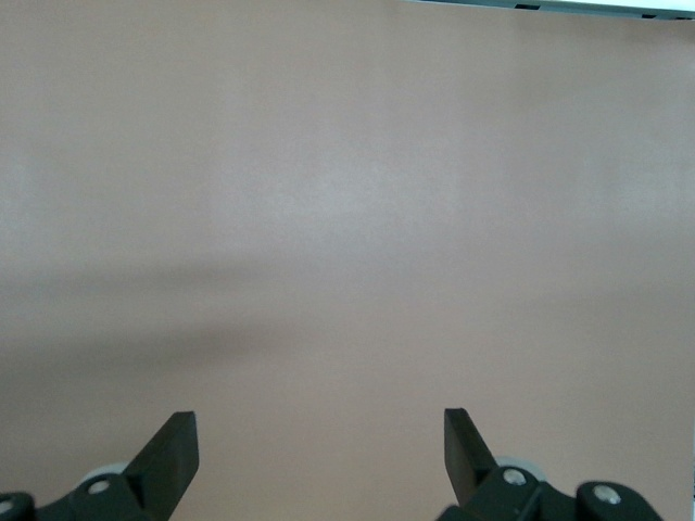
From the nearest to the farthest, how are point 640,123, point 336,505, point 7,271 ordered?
point 7,271 → point 336,505 → point 640,123

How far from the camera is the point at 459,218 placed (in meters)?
0.60

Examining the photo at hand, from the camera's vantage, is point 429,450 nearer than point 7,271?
No

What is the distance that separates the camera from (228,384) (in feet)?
1.82

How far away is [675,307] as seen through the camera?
2.207 ft

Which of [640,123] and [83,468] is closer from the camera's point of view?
[83,468]

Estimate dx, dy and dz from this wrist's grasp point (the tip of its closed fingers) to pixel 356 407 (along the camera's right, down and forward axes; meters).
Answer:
(0.020, 0.145, 0.426)

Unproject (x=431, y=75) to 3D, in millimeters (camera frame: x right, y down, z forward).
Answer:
(113, -258, 577)

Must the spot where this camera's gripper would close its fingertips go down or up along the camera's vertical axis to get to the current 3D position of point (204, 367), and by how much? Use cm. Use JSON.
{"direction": "down", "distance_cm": 7.8}

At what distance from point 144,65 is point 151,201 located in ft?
0.55

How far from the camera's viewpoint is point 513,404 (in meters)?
0.63

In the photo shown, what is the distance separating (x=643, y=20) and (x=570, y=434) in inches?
25.34

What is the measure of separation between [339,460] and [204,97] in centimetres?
52.1

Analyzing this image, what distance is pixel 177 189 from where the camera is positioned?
52.9 cm

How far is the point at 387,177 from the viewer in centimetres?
57.5

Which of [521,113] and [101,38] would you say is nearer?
[101,38]

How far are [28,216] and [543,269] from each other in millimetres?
691

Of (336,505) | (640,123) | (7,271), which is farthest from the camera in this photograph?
(640,123)

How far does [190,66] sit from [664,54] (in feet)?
2.28

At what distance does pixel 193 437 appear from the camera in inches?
5.86

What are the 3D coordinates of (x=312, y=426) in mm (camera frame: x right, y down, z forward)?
(-52, 227, 580)

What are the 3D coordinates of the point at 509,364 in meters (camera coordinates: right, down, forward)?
(0.240, 0.153, 0.627)

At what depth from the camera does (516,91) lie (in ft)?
1.97

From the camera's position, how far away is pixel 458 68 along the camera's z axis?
583mm

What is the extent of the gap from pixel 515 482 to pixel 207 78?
557mm

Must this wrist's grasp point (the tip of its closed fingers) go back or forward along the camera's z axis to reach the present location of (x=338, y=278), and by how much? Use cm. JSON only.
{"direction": "forward", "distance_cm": 40.8}

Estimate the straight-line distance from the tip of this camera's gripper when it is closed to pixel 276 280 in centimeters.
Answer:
40.5
